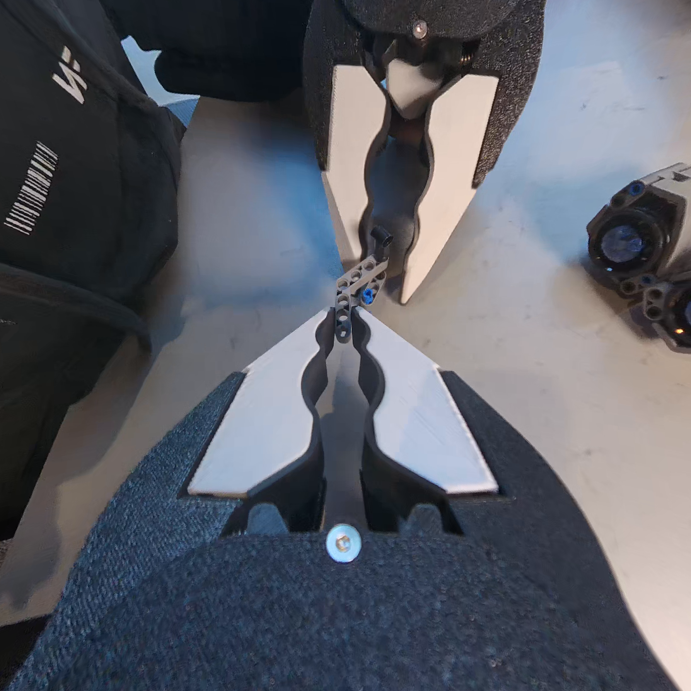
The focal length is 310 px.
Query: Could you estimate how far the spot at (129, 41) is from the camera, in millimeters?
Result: 348 millimeters.
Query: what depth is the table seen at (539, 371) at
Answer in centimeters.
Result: 15.3 centimeters.
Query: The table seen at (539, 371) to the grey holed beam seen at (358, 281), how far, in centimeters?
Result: 9.9 centimeters.
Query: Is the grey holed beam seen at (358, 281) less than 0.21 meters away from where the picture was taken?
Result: Yep.
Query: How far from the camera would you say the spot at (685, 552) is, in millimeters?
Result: 120 millimeters.
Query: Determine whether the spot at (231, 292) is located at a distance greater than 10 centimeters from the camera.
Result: Yep.
